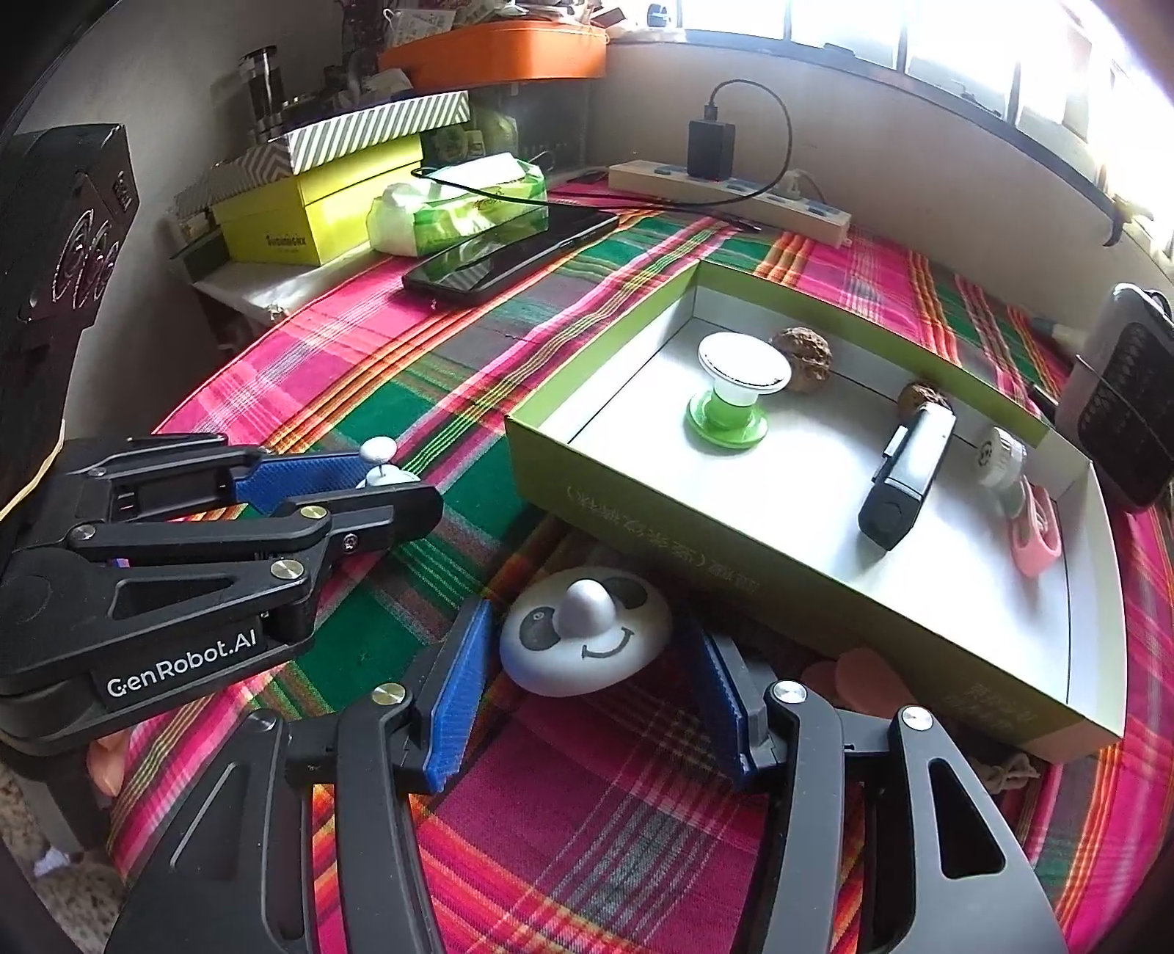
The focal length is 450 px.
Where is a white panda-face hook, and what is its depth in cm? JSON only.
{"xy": [585, 643], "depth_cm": 10.0}
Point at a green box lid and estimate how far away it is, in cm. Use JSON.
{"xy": [734, 547], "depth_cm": 10.2}
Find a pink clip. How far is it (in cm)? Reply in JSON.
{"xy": [859, 672], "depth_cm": 8.9}
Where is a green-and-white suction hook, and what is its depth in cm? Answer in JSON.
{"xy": [734, 396], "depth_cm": 14.9}
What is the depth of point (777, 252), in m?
0.293
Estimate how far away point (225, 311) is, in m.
0.637
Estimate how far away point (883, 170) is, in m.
0.322
